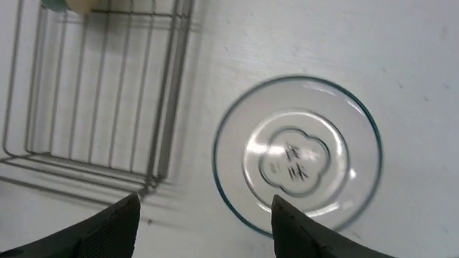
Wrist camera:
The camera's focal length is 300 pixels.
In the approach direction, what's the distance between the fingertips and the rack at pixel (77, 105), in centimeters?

23.9 cm.

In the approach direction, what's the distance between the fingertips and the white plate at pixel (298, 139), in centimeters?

15.4 cm.

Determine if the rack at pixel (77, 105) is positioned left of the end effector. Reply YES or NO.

YES.

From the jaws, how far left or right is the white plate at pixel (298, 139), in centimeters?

9.6 cm to the right.

